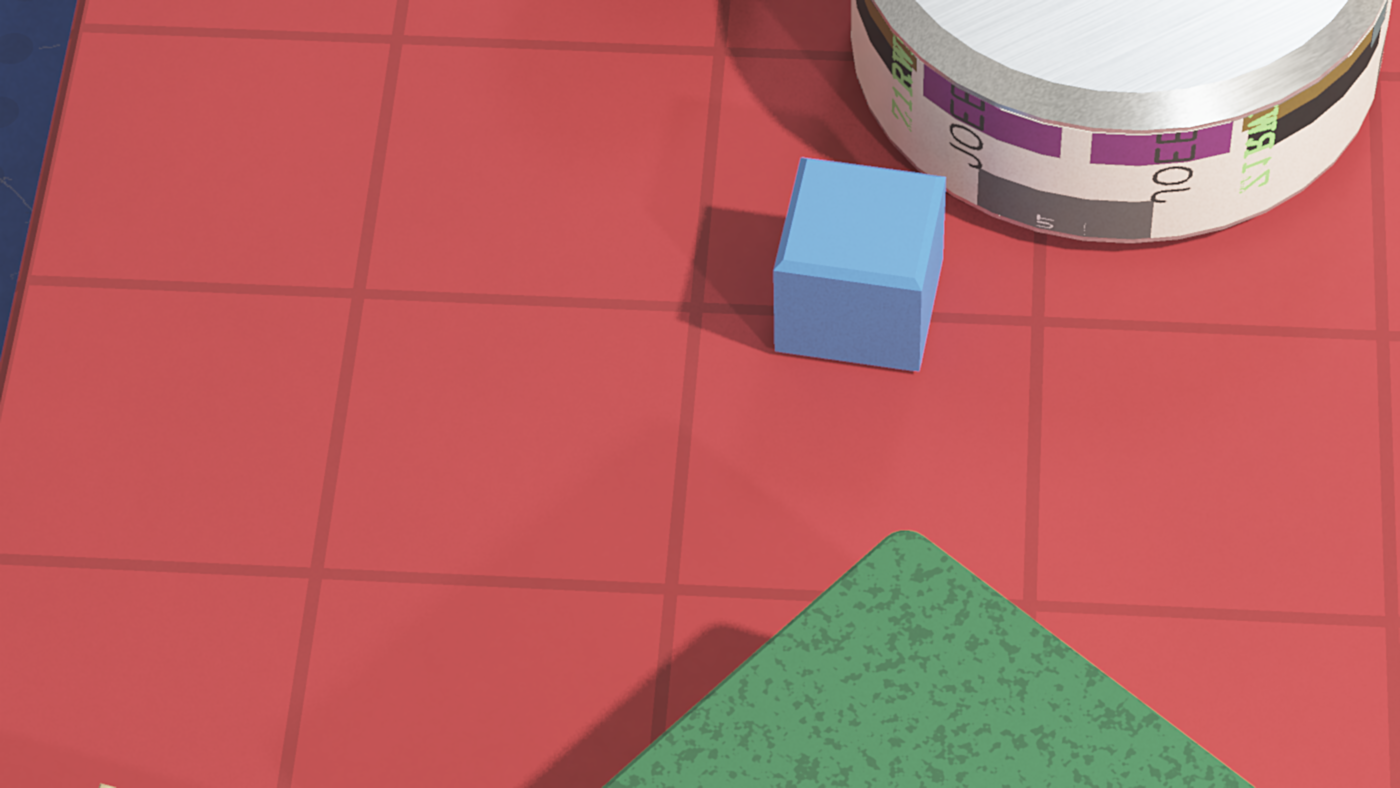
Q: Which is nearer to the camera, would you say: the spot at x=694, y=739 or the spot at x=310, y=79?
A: The spot at x=694, y=739.
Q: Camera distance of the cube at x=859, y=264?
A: 628mm.
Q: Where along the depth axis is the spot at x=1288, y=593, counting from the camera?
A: 618mm.
